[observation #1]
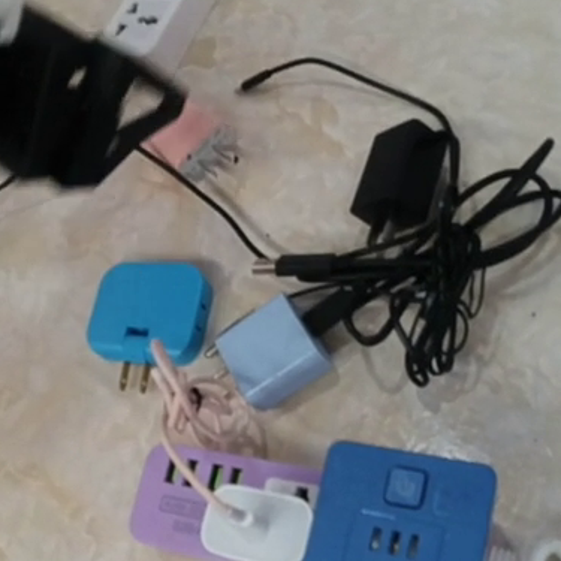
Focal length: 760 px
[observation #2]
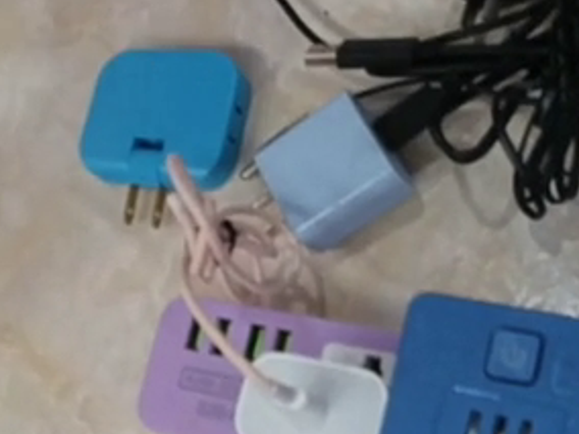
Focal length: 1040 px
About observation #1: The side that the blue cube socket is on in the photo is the right.
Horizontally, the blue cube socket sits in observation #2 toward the right.
